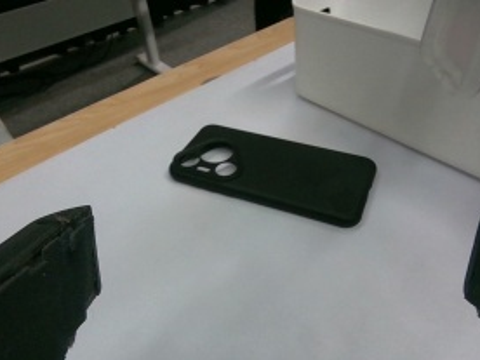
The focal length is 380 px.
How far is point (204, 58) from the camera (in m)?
0.526
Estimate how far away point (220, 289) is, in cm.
24.5
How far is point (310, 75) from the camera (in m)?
0.366
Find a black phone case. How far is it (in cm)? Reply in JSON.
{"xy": [306, 180], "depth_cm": 29.9}
